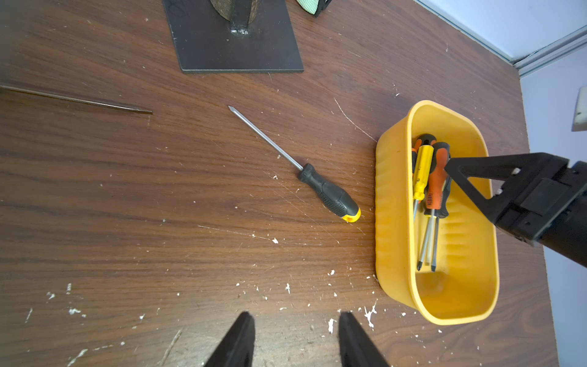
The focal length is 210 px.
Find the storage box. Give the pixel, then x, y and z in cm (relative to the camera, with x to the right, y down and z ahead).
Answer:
[393, 222], at (11.6, 2.7, 23.8)

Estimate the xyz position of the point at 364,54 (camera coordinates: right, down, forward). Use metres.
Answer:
(0.111, -0.211, 0.323)

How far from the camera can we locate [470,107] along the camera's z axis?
43.2 cm

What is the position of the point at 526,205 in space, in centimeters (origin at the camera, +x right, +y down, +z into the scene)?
(20.1, 0.5, 17.7)

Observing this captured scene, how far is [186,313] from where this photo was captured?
18.5cm

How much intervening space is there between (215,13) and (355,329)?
303 mm

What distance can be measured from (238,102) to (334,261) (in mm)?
206

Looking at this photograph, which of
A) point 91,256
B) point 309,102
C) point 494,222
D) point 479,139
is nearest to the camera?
point 91,256

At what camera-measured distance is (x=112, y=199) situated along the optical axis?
175mm

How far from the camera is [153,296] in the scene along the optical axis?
0.178 metres

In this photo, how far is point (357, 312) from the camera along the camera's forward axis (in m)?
0.254

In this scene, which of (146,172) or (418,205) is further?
(418,205)

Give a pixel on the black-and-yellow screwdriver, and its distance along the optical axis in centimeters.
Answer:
[329, 193], 23.7 centimeters

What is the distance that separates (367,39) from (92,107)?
36.9 cm

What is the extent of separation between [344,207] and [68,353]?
0.263 metres

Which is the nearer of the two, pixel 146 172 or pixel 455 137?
pixel 146 172

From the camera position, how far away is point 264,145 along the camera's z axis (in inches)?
9.29

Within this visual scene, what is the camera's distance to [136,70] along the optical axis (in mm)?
195

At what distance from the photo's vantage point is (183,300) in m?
0.186
